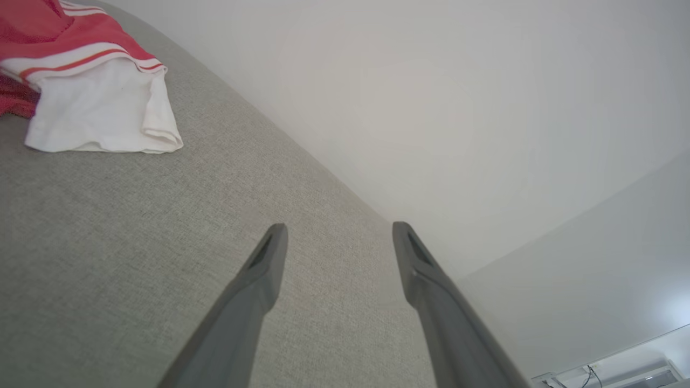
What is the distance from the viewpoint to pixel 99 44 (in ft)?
0.688

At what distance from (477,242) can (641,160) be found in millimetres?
416

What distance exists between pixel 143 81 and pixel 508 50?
22.06 inches

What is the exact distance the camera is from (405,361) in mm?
263

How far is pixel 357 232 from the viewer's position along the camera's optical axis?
35.2 centimetres

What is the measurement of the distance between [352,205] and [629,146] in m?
0.658

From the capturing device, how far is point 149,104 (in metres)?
0.227

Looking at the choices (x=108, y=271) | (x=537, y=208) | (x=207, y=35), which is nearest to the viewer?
(x=108, y=271)

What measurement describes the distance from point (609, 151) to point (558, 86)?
22.6 centimetres

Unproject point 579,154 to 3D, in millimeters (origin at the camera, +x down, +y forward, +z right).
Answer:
(-73, 580, 532)

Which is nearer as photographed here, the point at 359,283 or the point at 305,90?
the point at 359,283

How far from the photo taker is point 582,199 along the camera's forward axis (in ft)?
2.122

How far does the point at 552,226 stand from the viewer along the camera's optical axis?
697 millimetres

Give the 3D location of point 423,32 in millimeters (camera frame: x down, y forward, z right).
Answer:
(-273, 461, 141)

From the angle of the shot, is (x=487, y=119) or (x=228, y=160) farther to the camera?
(x=487, y=119)

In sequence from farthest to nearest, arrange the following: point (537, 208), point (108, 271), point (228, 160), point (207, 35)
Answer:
point (537, 208) > point (207, 35) > point (228, 160) > point (108, 271)

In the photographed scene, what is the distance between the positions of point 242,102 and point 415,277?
0.382 m

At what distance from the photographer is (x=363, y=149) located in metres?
0.594

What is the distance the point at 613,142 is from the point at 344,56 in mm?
612

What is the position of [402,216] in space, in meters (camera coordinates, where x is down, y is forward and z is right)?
(0.078, 0.695, 0.154)

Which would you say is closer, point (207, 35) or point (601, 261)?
point (207, 35)

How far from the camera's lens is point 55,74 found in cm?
16.5

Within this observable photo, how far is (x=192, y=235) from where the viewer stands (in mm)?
199
